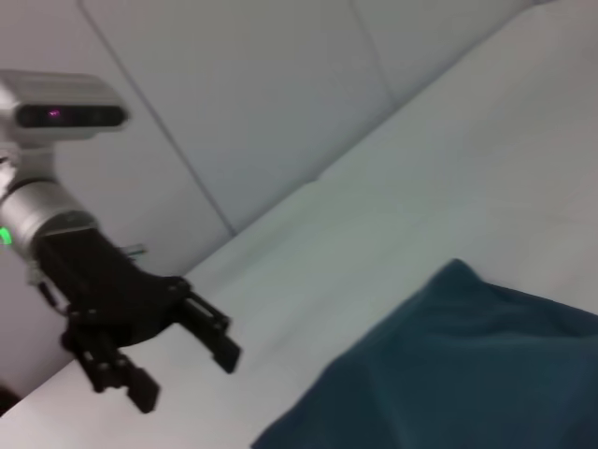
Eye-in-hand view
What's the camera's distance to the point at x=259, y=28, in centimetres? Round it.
roughly 89 cm
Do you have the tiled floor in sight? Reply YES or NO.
NO
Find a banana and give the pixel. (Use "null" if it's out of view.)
null
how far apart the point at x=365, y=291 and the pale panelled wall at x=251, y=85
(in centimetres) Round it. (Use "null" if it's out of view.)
roughly 45 cm
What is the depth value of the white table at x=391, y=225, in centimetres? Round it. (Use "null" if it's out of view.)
roughly 68 cm
